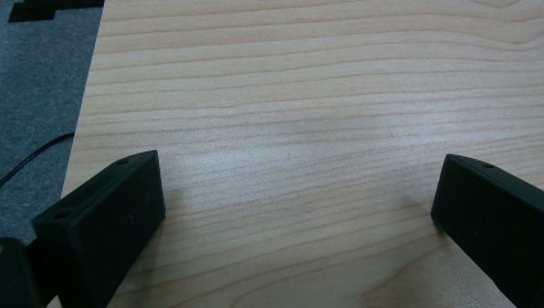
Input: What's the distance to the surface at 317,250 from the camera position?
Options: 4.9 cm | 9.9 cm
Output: 9.9 cm
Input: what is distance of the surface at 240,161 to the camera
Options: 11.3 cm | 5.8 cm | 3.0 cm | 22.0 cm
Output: 11.3 cm
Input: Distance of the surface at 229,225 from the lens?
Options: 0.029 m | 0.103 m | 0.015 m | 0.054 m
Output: 0.103 m
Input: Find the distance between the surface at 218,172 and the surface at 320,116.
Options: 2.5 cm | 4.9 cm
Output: 4.9 cm
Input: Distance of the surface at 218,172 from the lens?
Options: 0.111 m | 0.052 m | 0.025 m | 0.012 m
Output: 0.111 m
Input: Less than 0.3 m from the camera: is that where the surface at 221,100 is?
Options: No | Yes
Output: Yes
